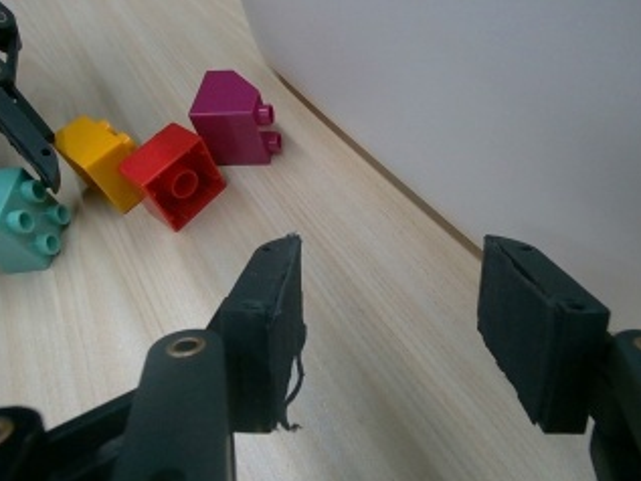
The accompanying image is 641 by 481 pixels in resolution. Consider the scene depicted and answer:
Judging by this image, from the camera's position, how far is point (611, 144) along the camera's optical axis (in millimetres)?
89

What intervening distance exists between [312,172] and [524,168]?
0.109 metres

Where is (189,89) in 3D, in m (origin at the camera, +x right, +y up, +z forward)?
(-0.074, 0.086, 0.257)

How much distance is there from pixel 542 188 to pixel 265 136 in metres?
0.129

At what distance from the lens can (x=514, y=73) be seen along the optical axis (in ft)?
0.323

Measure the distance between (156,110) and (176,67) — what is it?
0.038 metres

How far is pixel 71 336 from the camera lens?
177 mm

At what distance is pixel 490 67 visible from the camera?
10.4 cm

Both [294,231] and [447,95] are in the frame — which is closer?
[447,95]

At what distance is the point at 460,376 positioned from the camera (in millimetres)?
145

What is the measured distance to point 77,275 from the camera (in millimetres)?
193

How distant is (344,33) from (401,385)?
0.123 meters

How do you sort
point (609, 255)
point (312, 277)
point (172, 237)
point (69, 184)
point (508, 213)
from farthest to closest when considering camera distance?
point (69, 184) → point (172, 237) → point (312, 277) → point (508, 213) → point (609, 255)

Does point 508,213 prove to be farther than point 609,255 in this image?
Yes

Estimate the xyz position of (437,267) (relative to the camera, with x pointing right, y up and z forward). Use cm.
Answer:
(4.6, -1.1, 16.9)

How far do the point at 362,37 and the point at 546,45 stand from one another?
0.072 metres

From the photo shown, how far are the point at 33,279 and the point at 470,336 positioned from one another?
0.592 feet

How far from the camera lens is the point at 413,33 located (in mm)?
121

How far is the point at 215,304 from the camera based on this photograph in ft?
0.575

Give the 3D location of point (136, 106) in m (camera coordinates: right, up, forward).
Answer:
(-0.103, 0.076, 0.254)

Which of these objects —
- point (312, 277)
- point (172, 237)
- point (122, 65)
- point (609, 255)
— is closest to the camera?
point (609, 255)

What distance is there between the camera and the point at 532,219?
0.124 m
